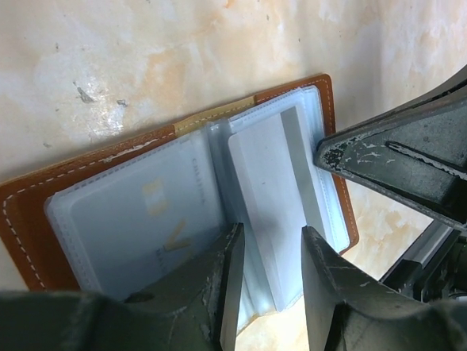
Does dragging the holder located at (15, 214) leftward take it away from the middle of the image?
Yes
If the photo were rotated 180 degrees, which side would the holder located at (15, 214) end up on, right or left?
Right
